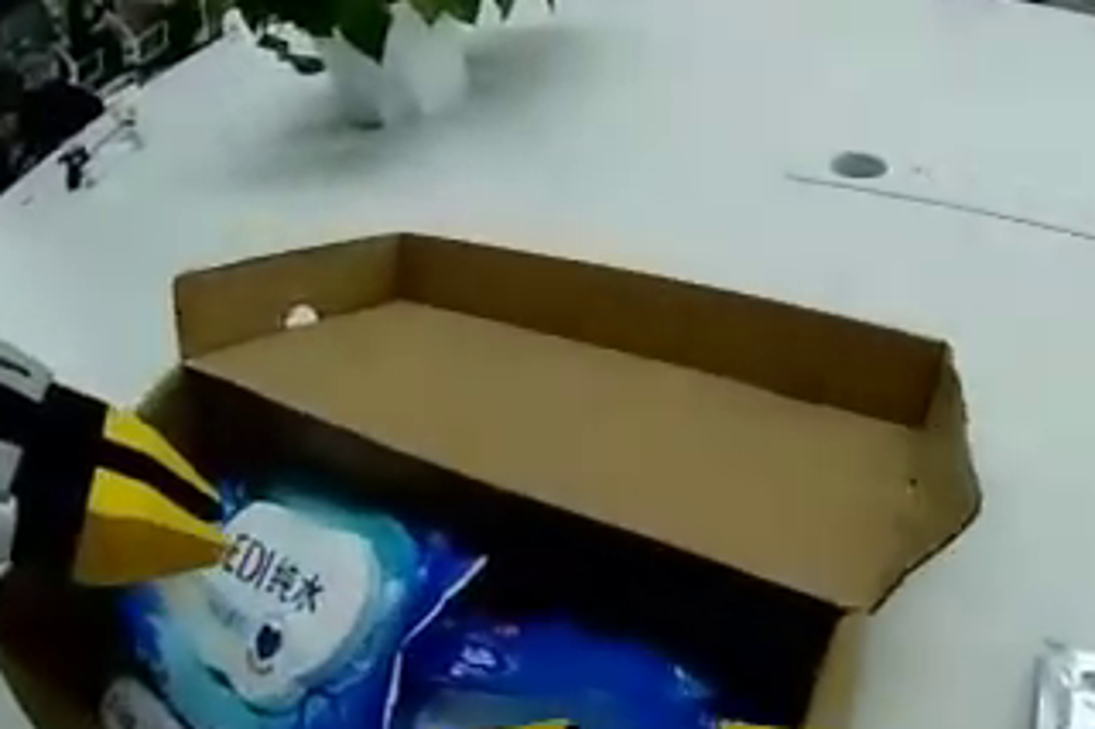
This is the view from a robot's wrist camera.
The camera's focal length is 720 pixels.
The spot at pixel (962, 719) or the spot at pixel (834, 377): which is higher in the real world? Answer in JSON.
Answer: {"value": "spot at pixel (834, 377)"}
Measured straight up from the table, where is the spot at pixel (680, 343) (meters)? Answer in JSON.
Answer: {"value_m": 0.024}
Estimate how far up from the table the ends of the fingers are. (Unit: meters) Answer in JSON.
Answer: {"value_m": 0.116}
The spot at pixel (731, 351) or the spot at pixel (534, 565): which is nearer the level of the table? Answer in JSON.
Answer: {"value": "spot at pixel (731, 351)"}
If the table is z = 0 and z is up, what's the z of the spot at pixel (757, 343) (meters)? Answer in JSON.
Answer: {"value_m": 0.032}
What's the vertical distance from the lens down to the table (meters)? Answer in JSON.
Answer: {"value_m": 0.247}
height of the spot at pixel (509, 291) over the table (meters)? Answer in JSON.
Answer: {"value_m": 0.032}
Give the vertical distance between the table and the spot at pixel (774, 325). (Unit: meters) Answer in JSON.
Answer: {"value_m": 0.039}
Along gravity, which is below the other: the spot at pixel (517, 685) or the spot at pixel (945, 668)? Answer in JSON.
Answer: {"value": "spot at pixel (945, 668)"}
